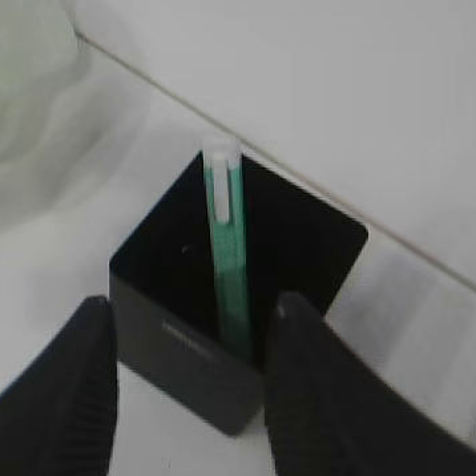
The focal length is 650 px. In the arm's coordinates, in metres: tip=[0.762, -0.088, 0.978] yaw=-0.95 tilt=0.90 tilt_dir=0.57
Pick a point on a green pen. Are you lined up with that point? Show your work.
Green pen: pixel (224, 158)
Going straight down, the gripper lands at: (149, 431)
Offset right in the picture ~ 0.022 m
Offset up in the picture ~ 0.085 m
Picture right, in the arm's axes = (cos(yaw), sin(yaw)) = (cos(-0.95), sin(-0.95)) = (0.582, -0.813)
Picture up, in the arm's axes = (-sin(yaw), cos(yaw)) = (0.813, 0.582)
Move = offset right * picture right + offset up * picture up = 0.022 * (0.582, -0.813) + 0.085 * (0.813, 0.582) = (0.082, 0.032) m
Target = tip + move = (0.762, -0.088) + (0.082, 0.032) = (0.844, -0.056) m
Distance to move = sqrt(0.082**2 + 0.032**2) = 0.088 m
Lined up (within 0.02 m)? 0.088 >= 0.02, so no
